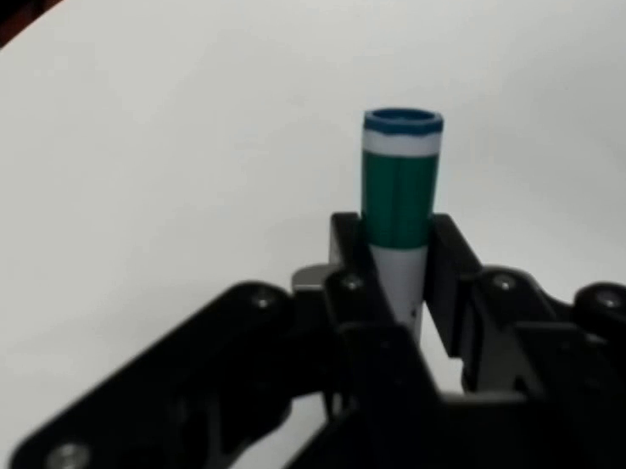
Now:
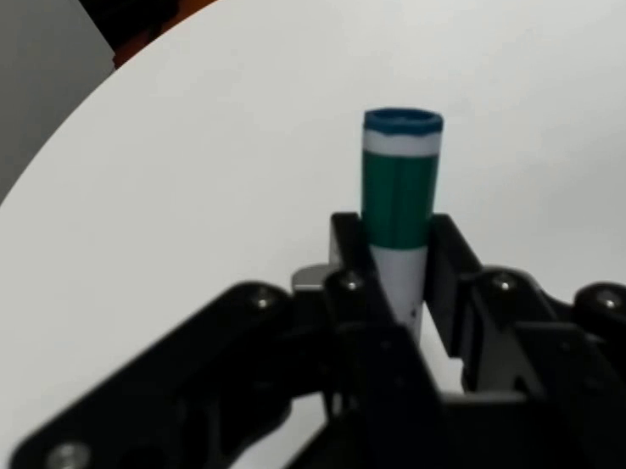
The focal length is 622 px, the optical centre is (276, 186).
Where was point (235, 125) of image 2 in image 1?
[87, 131]
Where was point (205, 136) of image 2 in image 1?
[58, 144]
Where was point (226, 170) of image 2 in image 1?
[80, 177]
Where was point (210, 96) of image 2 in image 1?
[61, 102]
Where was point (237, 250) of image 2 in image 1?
[95, 257]
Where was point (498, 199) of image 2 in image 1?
[331, 186]
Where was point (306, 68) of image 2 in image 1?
[153, 67]
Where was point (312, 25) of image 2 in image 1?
[157, 22]
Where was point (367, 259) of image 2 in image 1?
on the gripper
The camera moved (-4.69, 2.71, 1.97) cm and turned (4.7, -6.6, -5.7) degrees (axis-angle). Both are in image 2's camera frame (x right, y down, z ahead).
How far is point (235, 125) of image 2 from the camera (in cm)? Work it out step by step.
In image 1: (87, 131)
Lens distortion: small
Without the rotation = (87, 131) rotated by (-4.7, 6.6, 5.7) degrees = (167, 169)
Shift in x = 167 - 235 = -68 px
Pixels from centre = 167 - 276 = -109 px
Depth = (focal length · move right - pixels from centre · move ahead) / shift = (622 · (-4.69) - (-109) · 1.97) / (-68) = (-2917.18 - (-214.73)) / (-68) = -2702.45 / (-68) = 39.7 cm
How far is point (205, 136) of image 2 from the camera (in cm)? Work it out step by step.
In image 1: (58, 144)
Lens distortion: small
Without the rotation = (58, 144) rotated by (-4.7, 6.6, 5.7) degrees = (139, 178)
Shift in x = 139 - 205 = -66 px
Pixels from centre = 139 - 276 = -137 px
Depth = (focal length · move right - pixels from centre · move ahead) / shift = (622 · (-4.69) - (-137) · 1.97) / (-66) = (-2917.18 - (-269.89)) / (-66) = -2647.29 / (-66) = 40.1 cm
